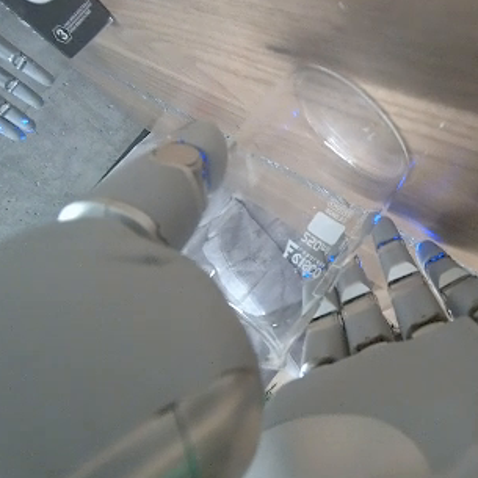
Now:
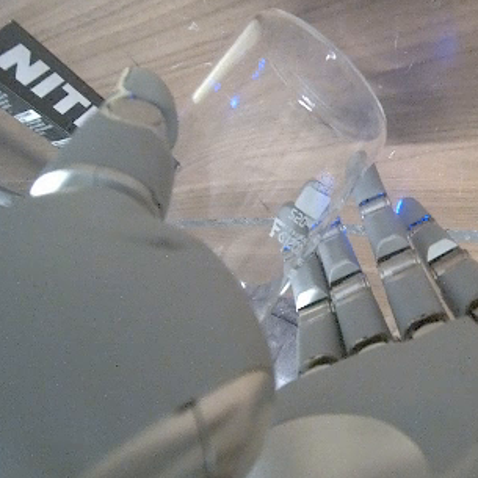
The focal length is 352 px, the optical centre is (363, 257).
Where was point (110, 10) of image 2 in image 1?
out of view
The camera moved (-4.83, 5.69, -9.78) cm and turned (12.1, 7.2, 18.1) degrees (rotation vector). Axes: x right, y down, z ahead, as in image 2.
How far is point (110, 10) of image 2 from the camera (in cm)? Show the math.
Same point in image 1: out of view, so can't triangulate
Estimated depth ≈ 22.0 cm
